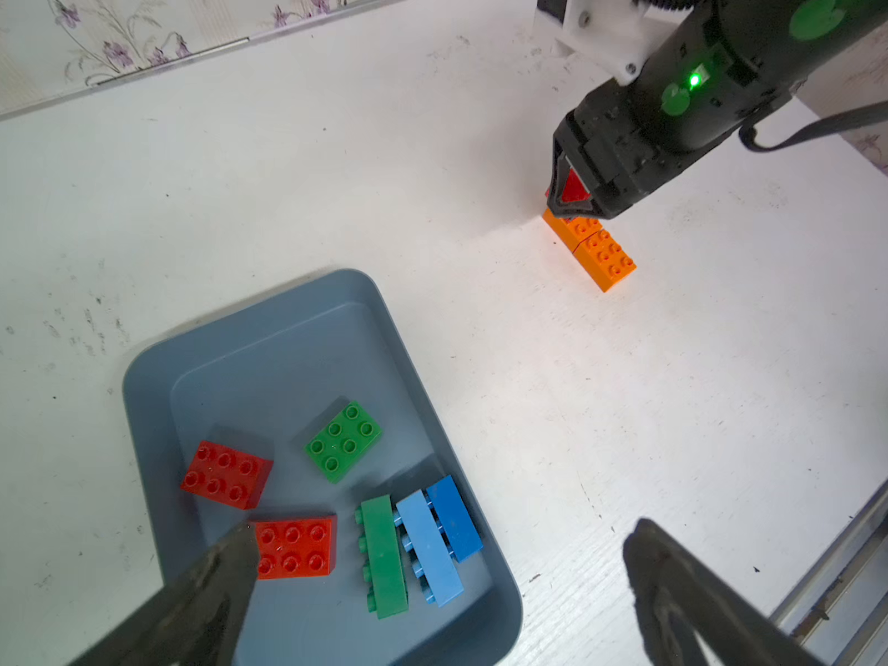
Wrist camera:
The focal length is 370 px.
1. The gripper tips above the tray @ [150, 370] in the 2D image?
no
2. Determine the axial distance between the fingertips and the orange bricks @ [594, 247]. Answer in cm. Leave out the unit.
28.5
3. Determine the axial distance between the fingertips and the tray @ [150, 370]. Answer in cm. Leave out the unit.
16.7
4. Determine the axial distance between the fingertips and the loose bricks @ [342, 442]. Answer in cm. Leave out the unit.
14.2
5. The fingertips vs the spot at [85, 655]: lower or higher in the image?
higher
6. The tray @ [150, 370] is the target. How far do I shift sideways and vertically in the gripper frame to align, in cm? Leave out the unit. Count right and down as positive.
-21.5, 6.1
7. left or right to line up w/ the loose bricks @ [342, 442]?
left
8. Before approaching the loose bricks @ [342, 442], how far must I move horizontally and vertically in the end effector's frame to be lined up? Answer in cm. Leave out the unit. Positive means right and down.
-7.4, 10.2
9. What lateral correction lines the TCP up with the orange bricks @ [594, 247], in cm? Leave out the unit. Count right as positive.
14.1
